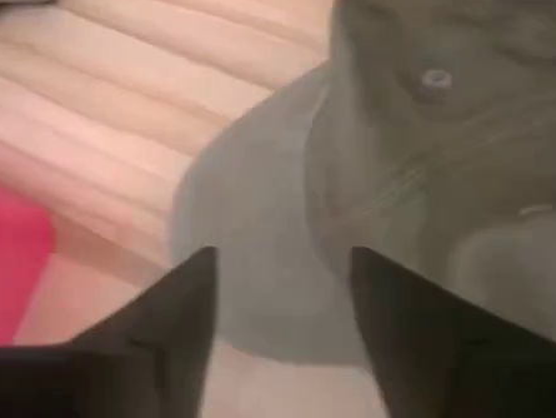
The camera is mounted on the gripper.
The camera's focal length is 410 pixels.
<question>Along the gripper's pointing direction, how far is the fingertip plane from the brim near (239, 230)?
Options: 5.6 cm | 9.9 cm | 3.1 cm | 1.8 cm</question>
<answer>9.9 cm</answer>
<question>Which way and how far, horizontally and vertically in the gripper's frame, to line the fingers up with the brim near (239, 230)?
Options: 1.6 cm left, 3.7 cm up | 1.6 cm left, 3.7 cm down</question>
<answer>1.6 cm left, 3.7 cm down</answer>
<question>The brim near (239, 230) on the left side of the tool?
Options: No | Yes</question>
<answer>Yes</answer>
